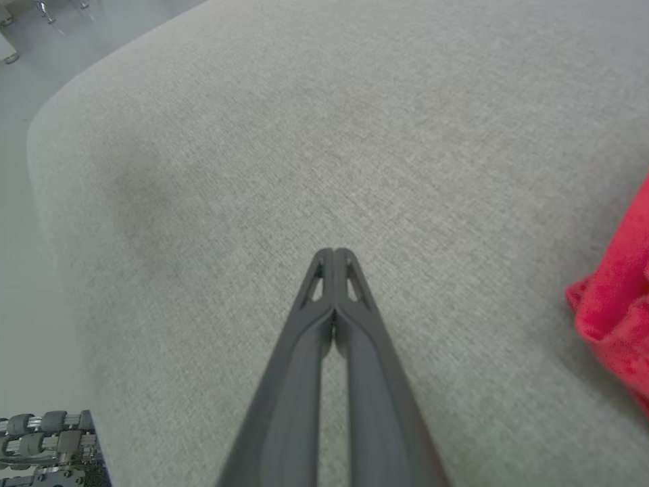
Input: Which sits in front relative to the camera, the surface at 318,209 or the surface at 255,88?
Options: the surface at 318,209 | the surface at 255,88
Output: the surface at 318,209
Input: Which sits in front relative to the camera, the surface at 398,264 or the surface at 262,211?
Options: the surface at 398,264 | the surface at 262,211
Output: the surface at 398,264
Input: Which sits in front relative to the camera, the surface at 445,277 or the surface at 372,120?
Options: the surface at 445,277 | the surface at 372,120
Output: the surface at 445,277
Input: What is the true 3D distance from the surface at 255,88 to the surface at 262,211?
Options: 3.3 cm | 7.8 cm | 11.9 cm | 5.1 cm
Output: 11.9 cm
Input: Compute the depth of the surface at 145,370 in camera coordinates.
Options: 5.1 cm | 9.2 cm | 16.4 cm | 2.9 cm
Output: 16.4 cm
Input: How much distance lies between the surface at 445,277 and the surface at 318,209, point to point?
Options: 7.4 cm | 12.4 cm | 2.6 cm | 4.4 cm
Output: 7.4 cm
